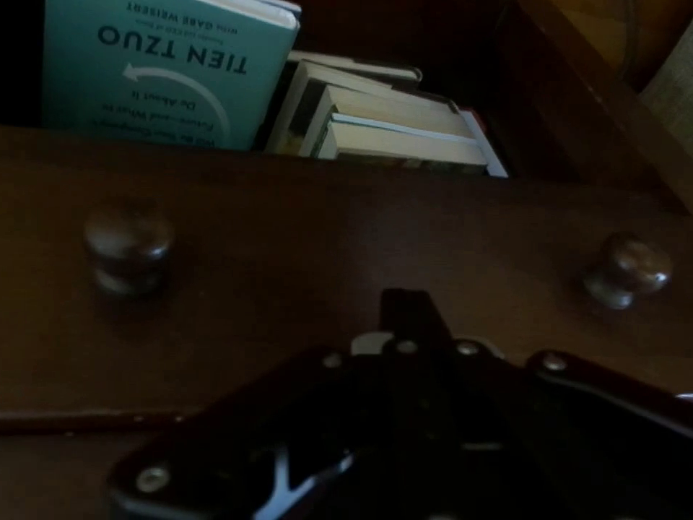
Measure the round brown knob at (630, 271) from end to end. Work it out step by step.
Real size ≈ 2.9 cm
Endpoints: (609, 307), (647, 243)
Apparent size = √((647 − 609)² + (307 − 243)²) = 74 px
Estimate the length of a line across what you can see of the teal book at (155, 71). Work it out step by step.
Real size ≈ 16.1 cm
Endpoints: (43, 67), (278, 76)
Apparent size = √((278 − 43)² + (76 − 67)²) = 235 px
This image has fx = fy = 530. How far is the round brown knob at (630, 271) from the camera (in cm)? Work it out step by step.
Depth = focal length × real size ÷ apparent size = 530 × 2.9 ÷ 74 = 20.8 cm
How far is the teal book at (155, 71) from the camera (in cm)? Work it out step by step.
Depth = focal length × real size ÷ apparent size = 530 × 16.1 ÷ 235 = 36.3 cm
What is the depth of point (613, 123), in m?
0.330
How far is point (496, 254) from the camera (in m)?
0.220
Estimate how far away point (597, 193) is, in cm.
26.9
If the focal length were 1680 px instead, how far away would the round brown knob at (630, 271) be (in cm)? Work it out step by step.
Depth = focal length × real size ÷ apparent size = 1680 × 2.9 ÷ 74 = 65.8 cm
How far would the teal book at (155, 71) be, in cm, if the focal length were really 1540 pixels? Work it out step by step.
Depth = focal length × real size ÷ apparent size = 1540 × 16.1 ÷ 235 = 105.5 cm
